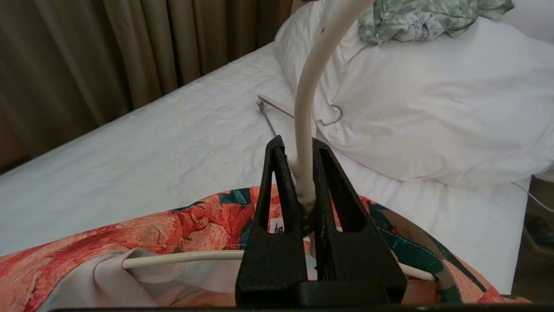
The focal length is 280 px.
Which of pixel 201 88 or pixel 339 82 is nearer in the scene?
pixel 339 82

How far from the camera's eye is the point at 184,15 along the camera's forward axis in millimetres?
1452

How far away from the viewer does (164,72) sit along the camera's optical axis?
1.547 m

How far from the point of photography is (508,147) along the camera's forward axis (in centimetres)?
77.2

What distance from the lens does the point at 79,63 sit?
1325 mm

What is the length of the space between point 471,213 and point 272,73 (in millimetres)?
861

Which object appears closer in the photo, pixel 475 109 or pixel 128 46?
pixel 475 109

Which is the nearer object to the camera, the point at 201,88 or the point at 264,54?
the point at 201,88

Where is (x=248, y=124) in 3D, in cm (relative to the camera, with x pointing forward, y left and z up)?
(97.4, 10.8, 11.1)

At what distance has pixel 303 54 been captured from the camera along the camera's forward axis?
41.33 inches

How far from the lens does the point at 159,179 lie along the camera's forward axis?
779 millimetres

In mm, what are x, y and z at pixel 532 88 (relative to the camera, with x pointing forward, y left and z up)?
(779, -714, 193)

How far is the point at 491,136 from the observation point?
767 mm

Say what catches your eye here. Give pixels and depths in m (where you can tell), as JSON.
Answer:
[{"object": "pale green leaf-print garment", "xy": [428, 17], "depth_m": 0.764}, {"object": "hanger", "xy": [305, 130]}]

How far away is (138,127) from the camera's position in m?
0.899

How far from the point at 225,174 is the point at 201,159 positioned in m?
0.092

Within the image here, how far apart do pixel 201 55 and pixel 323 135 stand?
1094 millimetres

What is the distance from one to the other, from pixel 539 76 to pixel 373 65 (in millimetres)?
460
